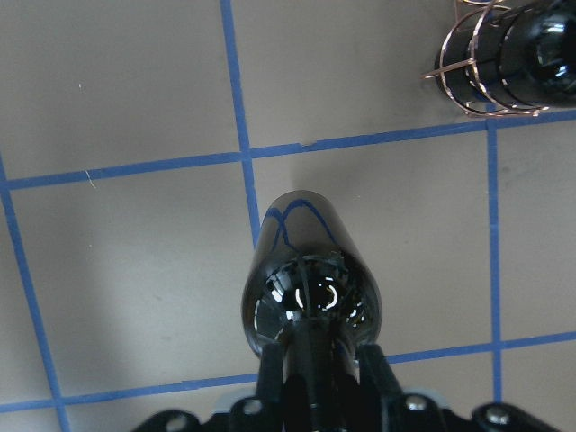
For this image, determine the depth of the spot at 198,341. (in inches) Roughly is fine.
17 inches
please estimate depth for the spot at 235,59
(in inches) Roughly is fine.
15 inches
Give me the range from the camera to the spot at 495,172. (in inches) Roughly is fine.
17 inches
How far away from the viewer does the spot at 104,67 sit (inches)? Roughly is fine.
15 inches
From where this photo was taken, how far away is the spot at 544,325 (inches)? Roughly is fine.
18 inches
Judging from the image, how far is the spot at 198,341 from the spot at 544,325 (inches)? Roughly is fine.
15 inches
what depth is the spot at 487,141 at
(in inches) Roughly is fine.
16 inches
Checking: how far is the spot at 292,379 from my camera right now (inches)? Roughly is fine.
5 inches
